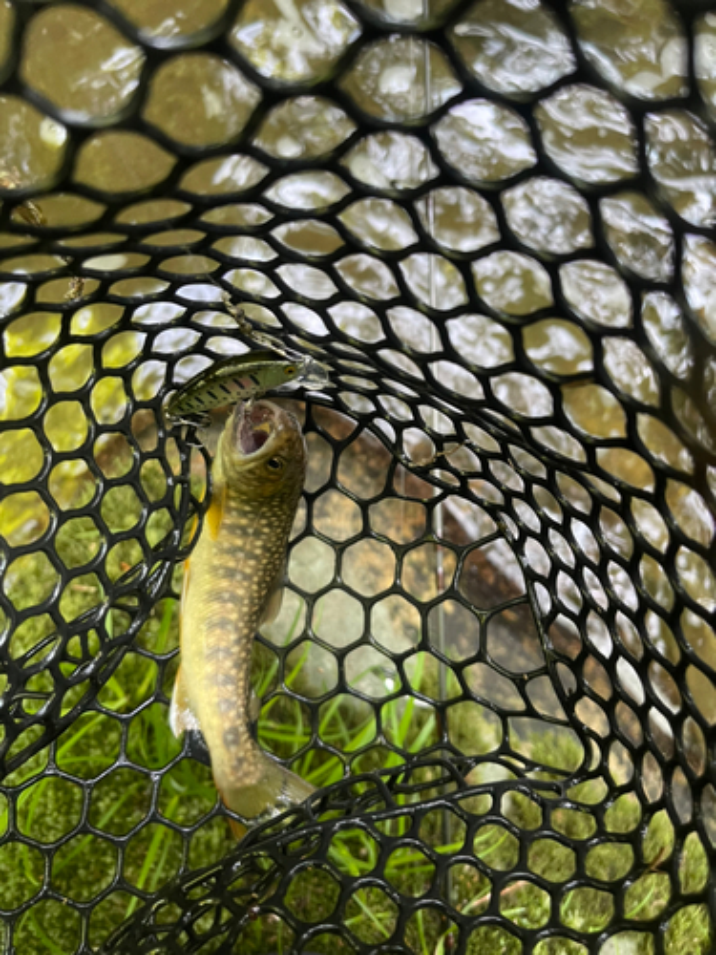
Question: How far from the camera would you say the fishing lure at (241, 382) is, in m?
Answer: ~0.433 metres

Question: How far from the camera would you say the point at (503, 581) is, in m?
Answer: ~0.594 metres

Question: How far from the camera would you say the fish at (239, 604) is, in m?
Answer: ~0.482 metres

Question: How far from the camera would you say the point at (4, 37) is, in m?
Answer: ~0.325 metres

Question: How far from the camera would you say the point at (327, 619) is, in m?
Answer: ~0.604 metres

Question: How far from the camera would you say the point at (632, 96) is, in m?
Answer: ~0.343 metres

